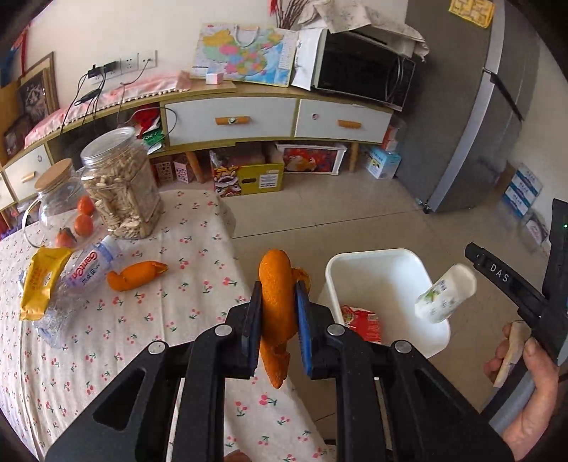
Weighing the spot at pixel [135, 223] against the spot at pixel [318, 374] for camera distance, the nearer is the spot at pixel [318, 374].
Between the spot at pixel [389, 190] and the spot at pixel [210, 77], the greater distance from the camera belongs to the spot at pixel [389, 190].
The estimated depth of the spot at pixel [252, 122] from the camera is 724mm.
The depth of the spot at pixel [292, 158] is 947mm.
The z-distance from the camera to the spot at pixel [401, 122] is 912mm.
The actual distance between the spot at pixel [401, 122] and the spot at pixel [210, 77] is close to 941mm.
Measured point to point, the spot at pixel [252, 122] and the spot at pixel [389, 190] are 777mm apart.
